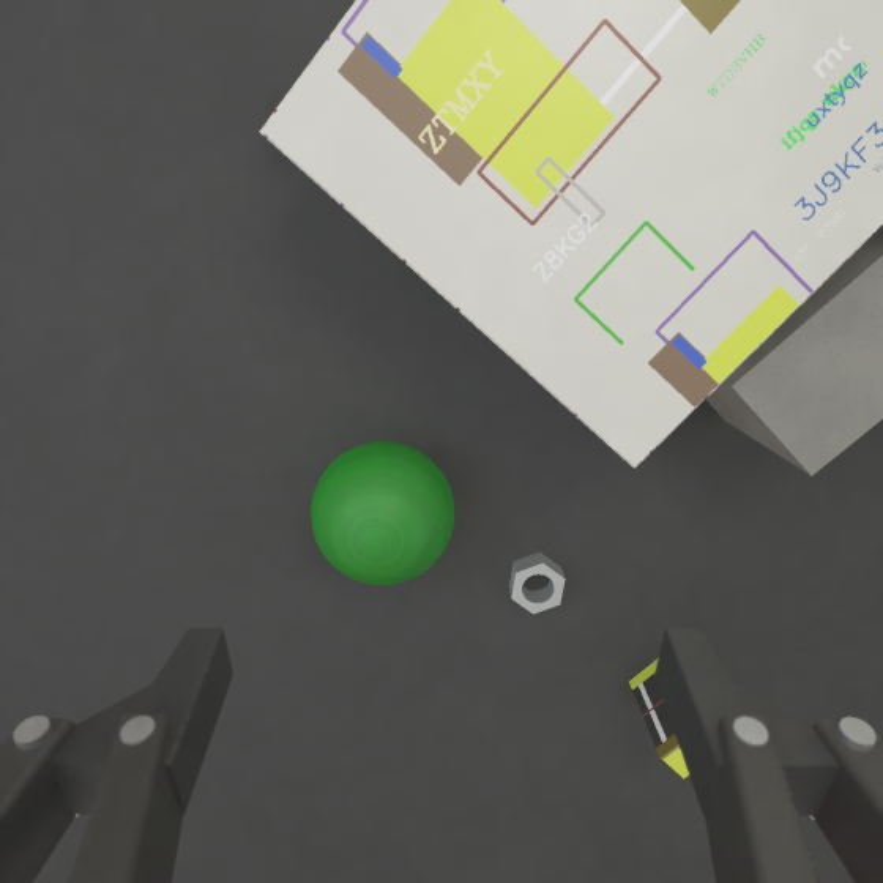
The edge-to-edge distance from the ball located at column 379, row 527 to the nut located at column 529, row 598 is 46 mm.
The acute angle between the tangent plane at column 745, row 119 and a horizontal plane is 0 degrees.
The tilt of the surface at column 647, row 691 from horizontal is 90 degrees.
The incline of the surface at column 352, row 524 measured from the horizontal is 22 degrees.
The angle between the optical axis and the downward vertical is 16 degrees.
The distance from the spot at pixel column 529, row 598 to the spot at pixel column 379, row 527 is 111 mm.
